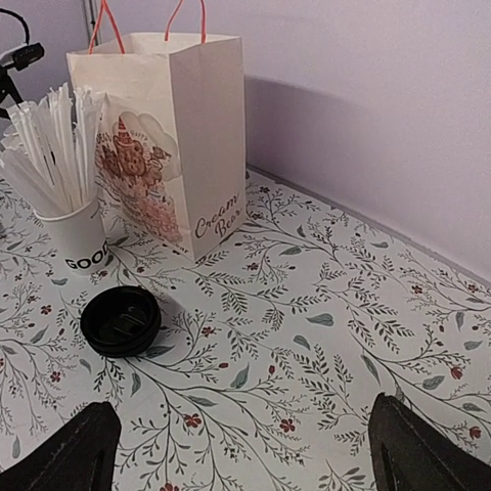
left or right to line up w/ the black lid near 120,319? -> Left
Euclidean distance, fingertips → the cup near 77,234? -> Approximately 0.366 m
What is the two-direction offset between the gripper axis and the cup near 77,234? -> 0.194 m to the left and 0.072 m down
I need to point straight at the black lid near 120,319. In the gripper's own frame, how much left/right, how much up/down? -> 0.134 m to the left and 0.154 m down
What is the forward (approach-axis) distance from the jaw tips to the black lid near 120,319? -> Approximately 0.245 m
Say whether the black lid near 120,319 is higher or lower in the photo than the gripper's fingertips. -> Higher
